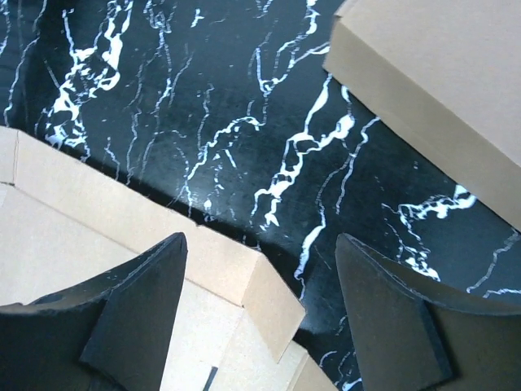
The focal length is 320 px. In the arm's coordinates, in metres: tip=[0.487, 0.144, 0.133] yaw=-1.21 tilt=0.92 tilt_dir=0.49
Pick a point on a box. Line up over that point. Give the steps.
Box: pixel (433, 65)
Spot straight below the gripper: (286, 227)
Error right in the picture: about 0.096 m
Error up in the picture: about 0.098 m
Picture right, in the arm's axes = (cos(yaw), sin(yaw)) = (cos(-1.21), sin(-1.21)) = (0.353, -0.936)
Picture up, in the arm's axes = (-sin(yaw), cos(yaw)) = (0.936, 0.353)
Move = error right * picture right + error up * picture up = 0.096 * (0.353, -0.936) + 0.098 * (0.936, 0.353) = (0.126, -0.055) m
Goal = tip + move = (0.487, 0.144) + (0.126, -0.055) = (0.613, 0.089) m
Length of the move = sqrt(0.126^2 + (-0.055)^2) = 0.137 m
Lined up before the move (within 0.02 m)? 0.137 >= 0.02, so no
